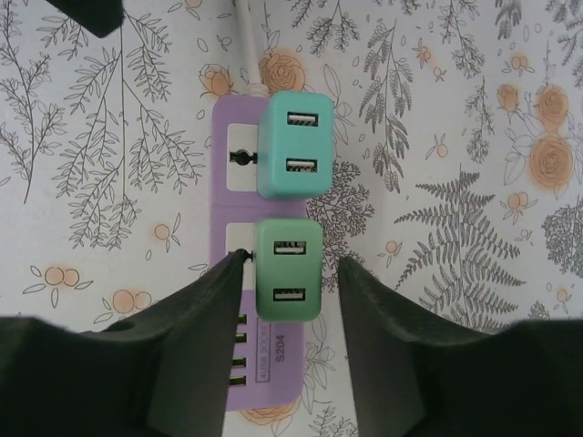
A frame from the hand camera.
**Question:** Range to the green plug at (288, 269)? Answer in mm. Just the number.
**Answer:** 137

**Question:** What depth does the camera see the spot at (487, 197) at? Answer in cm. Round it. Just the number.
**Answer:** 25

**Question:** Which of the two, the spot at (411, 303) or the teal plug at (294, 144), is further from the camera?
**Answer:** teal plug at (294, 144)

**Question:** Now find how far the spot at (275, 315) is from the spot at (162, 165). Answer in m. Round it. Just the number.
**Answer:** 0.11

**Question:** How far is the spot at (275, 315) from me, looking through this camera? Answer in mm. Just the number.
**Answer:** 136

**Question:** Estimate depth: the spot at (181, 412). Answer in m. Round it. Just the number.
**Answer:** 0.07

